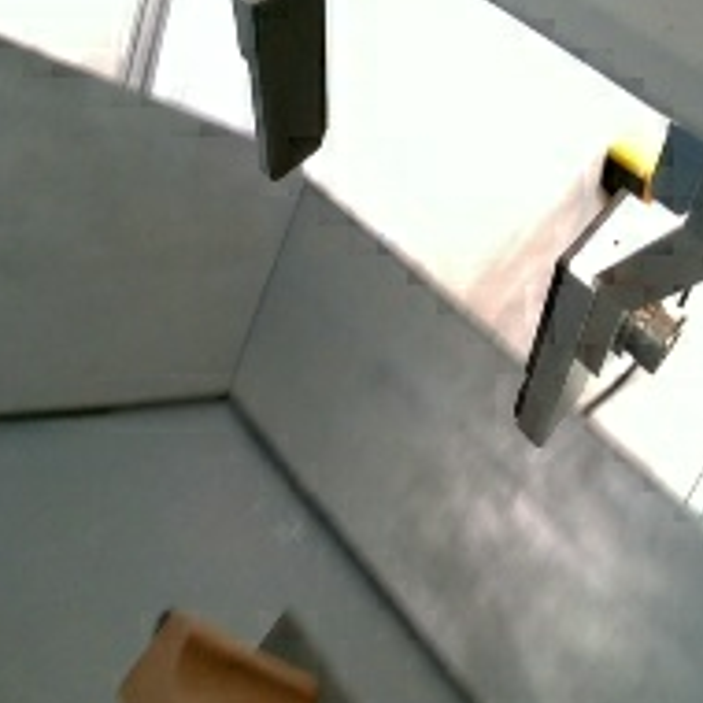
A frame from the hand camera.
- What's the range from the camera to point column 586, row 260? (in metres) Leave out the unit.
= 0.101
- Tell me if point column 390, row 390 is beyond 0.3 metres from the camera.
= Yes.
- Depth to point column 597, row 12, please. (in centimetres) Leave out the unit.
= 6.9
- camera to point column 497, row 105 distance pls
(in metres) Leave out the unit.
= 0.626
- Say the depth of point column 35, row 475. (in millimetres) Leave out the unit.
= 378
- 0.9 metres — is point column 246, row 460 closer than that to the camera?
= Yes.
